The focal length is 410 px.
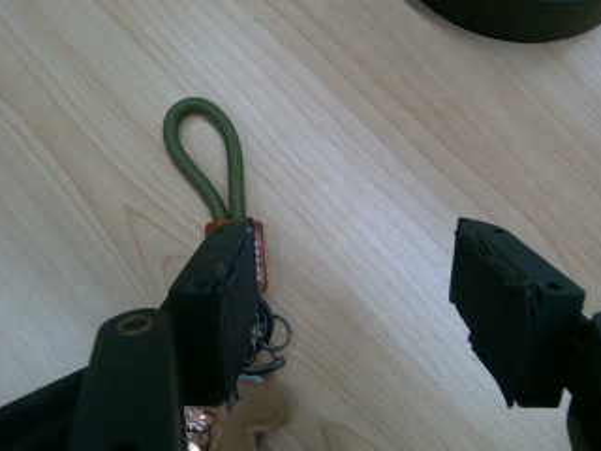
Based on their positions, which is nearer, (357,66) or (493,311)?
(493,311)

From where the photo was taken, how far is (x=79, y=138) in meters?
0.20

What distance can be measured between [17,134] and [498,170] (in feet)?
0.76

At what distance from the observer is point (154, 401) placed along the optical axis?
5.3 cm

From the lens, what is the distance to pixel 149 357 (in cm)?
6.1

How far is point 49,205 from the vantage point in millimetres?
193

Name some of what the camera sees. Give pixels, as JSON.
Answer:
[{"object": "orange tag", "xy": [260, 256]}]

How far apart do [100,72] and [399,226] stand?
0.541 ft

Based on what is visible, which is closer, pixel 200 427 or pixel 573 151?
pixel 200 427

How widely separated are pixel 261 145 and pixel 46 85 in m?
0.11

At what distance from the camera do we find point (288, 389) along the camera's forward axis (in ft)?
0.57

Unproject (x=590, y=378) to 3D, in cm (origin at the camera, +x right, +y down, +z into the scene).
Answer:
(4.7, 2.5, 6.3)

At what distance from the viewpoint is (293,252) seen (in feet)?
0.61

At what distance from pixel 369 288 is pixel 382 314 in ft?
0.04

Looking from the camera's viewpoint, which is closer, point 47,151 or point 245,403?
point 245,403

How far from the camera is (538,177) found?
192 millimetres

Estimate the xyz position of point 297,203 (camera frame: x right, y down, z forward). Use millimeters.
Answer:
(-1, -10, 191)

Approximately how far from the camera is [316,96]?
202 mm
